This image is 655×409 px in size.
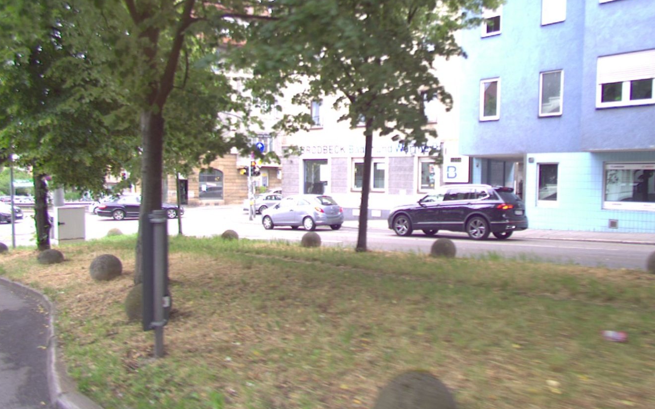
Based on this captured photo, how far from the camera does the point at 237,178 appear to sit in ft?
146

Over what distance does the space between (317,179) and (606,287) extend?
26079mm

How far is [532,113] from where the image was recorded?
17.7 m

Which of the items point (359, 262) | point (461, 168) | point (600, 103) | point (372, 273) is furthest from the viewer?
point (461, 168)

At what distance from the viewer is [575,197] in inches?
657

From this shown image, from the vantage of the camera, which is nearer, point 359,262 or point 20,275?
point 359,262

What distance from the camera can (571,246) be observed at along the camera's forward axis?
12.0 meters

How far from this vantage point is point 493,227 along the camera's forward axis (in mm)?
13821

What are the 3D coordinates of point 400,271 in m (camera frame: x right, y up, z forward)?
(1.15, -1.02, 7.62)

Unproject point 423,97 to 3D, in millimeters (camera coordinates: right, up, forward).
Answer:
(1523, 1656, 7726)

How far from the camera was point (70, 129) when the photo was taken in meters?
11.0

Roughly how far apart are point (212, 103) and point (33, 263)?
6301mm

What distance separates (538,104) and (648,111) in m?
4.05

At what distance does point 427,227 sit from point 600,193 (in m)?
6.27

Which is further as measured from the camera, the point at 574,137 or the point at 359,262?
the point at 574,137

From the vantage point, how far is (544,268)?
7122mm

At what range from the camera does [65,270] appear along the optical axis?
32.8ft

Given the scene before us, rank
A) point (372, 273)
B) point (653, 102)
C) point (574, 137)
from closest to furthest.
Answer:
point (372, 273) < point (653, 102) < point (574, 137)

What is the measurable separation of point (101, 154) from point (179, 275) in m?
4.56

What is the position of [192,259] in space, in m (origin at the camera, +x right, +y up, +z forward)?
(-2.51, -1.00, 9.58)

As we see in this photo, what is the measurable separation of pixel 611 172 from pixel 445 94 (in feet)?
39.8

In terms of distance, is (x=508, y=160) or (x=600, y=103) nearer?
(x=600, y=103)

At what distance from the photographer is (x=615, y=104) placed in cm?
1485
